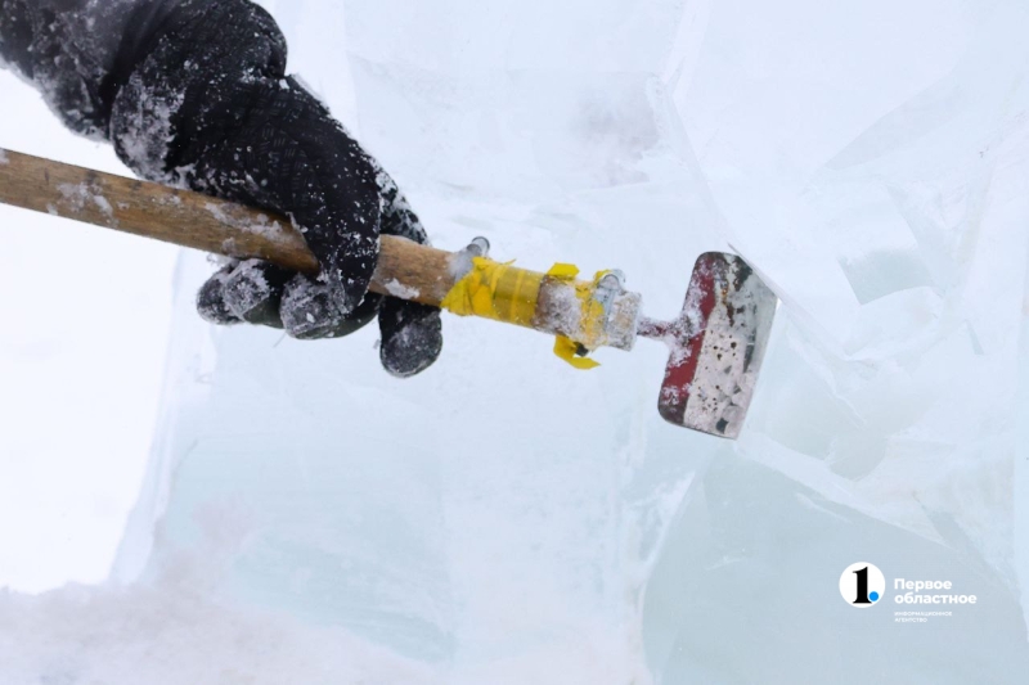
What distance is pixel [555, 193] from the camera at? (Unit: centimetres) Pixel [555, 193] sits about 84.4 centimetres away.
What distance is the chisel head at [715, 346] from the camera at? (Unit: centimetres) The chisel head at [715, 346] sits about 57.0 centimetres away.
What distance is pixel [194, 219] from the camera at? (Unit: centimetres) Pixel [194, 219] sits about 58.3 centimetres away.
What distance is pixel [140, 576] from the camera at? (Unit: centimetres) Pixel [140, 576] sits about 84.8 centimetres away.
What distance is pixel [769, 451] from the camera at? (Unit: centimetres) Pixel [769, 451] sits about 76.0 centimetres away.
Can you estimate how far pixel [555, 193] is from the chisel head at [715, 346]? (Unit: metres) Close to 0.313 metres.
